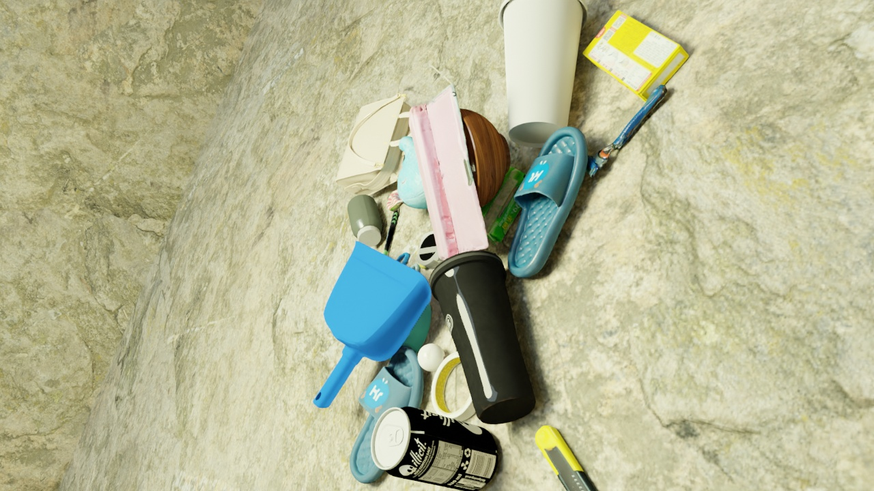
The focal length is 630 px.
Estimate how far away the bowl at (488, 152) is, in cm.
90.2
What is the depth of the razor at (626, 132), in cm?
79.9
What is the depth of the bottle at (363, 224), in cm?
120.8
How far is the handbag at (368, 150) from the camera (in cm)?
120.8
